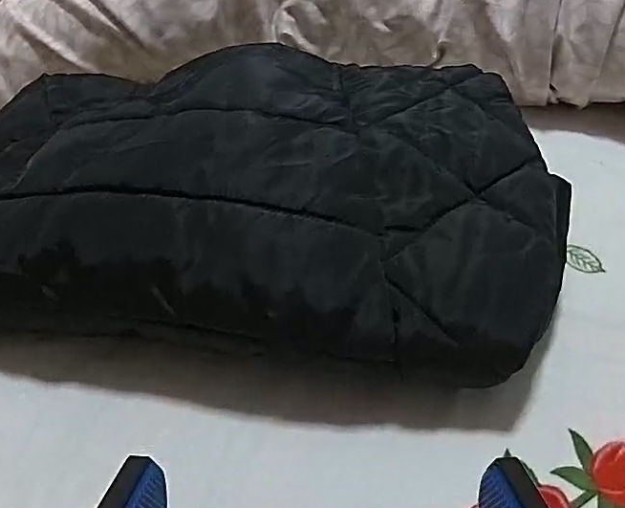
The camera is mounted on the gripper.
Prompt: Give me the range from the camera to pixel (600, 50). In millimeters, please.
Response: 510

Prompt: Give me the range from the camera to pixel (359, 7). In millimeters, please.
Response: 554

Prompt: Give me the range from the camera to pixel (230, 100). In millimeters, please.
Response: 390

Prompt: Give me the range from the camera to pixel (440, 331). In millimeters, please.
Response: 314

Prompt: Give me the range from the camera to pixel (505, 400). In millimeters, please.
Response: 352

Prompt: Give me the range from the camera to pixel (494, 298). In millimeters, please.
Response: 319

